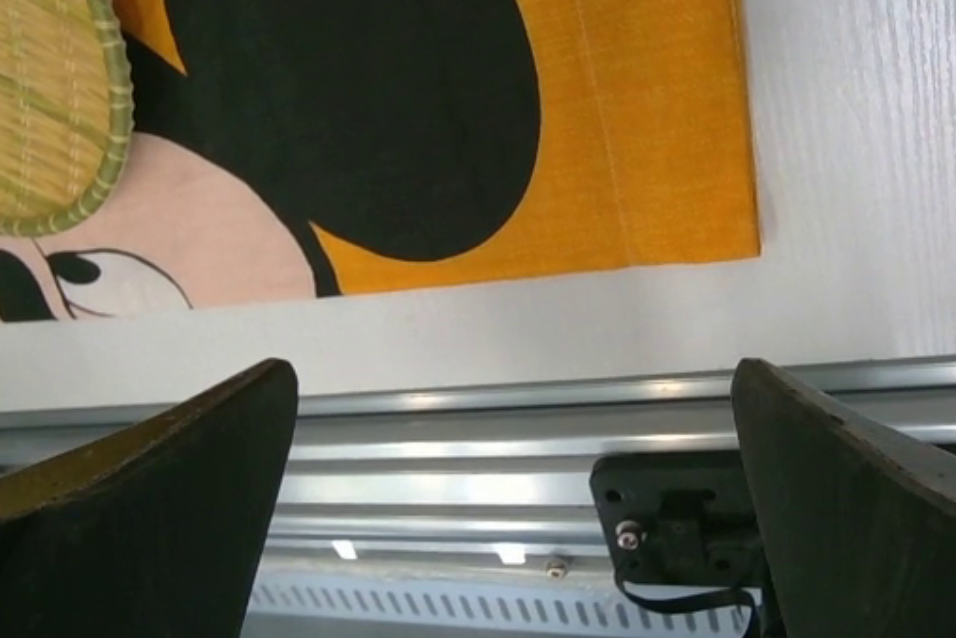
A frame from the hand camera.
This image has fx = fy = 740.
Measured left/right from the fingertips, the woven plate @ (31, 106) sits 201 mm left.
Along the gripper's pointing direction, the woven plate lies ahead of the fingertips by 163 mm.
